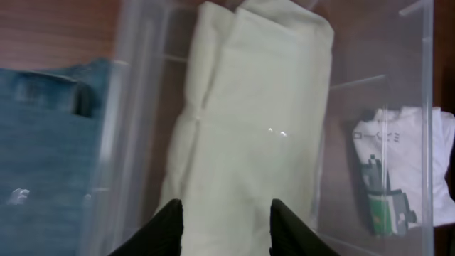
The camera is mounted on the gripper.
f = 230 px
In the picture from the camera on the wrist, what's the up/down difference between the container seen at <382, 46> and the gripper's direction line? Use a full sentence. Viewed through the wrist-mounted camera, the container seen at <382, 46> is displaced vertically from the gripper's boresight by 31 mm up.
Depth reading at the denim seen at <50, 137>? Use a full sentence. The camera is separated from the denim seen at <50, 137> by 246 mm.
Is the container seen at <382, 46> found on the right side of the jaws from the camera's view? Yes.
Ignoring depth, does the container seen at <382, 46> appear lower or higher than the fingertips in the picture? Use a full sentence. In the picture, the container seen at <382, 46> appears higher than the fingertips.
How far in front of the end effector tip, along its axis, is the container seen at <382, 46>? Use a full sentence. Looking down the gripper's axis, the fingertips are behind the container seen at <382, 46> by 298 mm.
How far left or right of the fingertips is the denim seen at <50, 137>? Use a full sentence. Lining my fingers up with the denim seen at <50, 137> takes a sideways move of 192 mm to the left.
